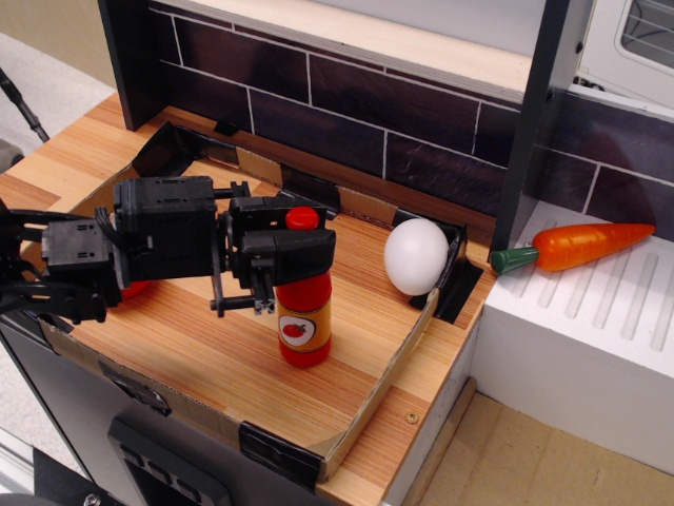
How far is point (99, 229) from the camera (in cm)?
31.8
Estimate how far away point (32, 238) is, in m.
0.335
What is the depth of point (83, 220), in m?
0.318
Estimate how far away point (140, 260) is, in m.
0.315
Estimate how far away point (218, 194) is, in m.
0.371
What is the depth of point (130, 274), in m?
0.319
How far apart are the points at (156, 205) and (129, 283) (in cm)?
4.6
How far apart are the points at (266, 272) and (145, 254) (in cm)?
6.0
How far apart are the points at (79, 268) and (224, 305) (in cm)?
7.3
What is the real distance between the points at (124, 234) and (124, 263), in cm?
1.5
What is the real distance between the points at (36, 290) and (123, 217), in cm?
5.5
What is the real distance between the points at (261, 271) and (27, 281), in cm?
10.9
